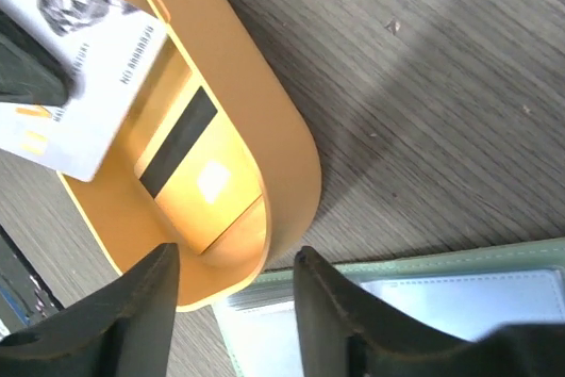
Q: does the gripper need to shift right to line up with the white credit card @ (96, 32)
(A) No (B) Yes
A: A
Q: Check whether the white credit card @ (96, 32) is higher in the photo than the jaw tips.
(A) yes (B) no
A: A
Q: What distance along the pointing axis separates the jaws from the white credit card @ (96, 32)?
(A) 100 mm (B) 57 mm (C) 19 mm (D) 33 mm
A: B
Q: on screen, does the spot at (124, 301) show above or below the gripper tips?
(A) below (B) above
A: A
